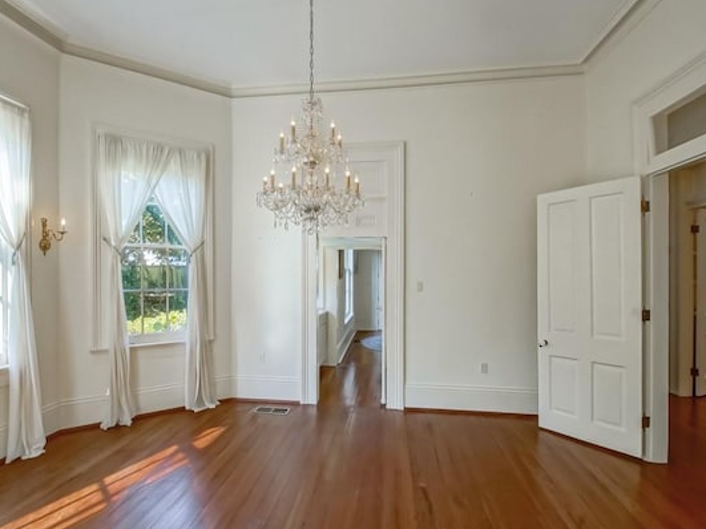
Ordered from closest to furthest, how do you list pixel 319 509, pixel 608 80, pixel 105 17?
pixel 319 509
pixel 105 17
pixel 608 80

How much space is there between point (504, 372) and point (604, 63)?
125 inches

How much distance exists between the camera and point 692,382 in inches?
185

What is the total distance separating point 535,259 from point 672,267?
2022mm

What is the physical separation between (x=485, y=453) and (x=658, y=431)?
1.33 m

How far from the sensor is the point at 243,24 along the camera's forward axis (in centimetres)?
323

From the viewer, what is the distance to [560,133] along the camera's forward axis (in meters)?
4.05

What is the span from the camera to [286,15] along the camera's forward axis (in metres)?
3.13

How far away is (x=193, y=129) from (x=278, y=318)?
233 cm

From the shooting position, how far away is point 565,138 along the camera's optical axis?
4047 millimetres

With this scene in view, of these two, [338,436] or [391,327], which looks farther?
[391,327]

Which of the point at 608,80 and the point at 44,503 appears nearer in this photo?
the point at 44,503

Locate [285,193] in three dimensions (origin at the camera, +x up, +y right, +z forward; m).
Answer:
(0.53, -0.51, 2.76)

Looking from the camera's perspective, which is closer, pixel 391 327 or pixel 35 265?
pixel 35 265

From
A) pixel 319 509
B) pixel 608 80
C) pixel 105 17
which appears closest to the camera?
pixel 319 509

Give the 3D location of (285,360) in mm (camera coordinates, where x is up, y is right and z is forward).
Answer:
(-1117, -799, 4314)

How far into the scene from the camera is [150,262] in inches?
154

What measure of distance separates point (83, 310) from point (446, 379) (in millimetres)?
3758

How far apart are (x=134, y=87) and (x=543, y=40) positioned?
4039 millimetres

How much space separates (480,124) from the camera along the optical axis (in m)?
4.12

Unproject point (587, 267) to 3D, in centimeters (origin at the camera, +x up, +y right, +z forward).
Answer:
(-3, 205, 344)

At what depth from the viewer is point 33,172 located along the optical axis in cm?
313

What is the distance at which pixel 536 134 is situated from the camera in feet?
13.4
